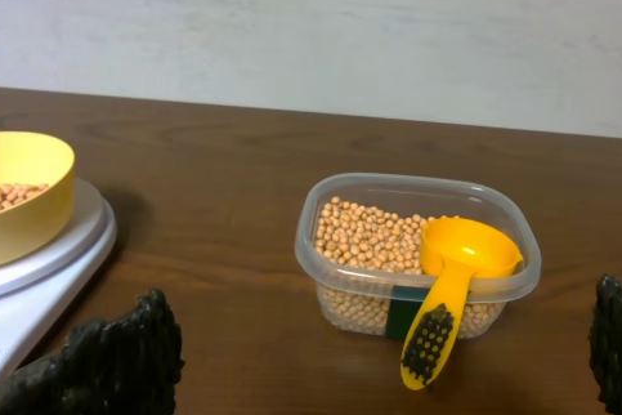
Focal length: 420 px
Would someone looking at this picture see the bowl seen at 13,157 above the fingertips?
Yes.

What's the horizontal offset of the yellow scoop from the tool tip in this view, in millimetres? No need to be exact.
66 mm to the right to line up with the yellow scoop.

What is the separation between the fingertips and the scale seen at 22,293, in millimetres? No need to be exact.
Roughly 288 mm.

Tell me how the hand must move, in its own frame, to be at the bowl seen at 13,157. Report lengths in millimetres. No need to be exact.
The fingertips will meet the bowl seen at 13,157 after a gripper-frame move of 275 mm to the left, 42 mm down and 218 mm forward.

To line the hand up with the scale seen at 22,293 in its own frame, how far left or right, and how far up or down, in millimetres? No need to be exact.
The in-plane displacement from the gripper axis to the scale seen at 22,293 amounts to 228 mm to the left and 105 mm down.

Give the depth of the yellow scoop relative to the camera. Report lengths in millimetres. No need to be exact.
298 mm, roughly.

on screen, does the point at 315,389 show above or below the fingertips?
In the picture, the point at 315,389 is below the fingertips.

